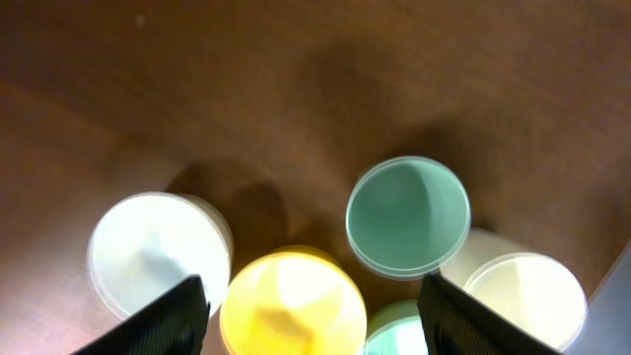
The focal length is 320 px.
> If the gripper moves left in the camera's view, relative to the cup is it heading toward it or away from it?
away from it
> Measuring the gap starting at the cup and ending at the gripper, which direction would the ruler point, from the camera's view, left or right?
left
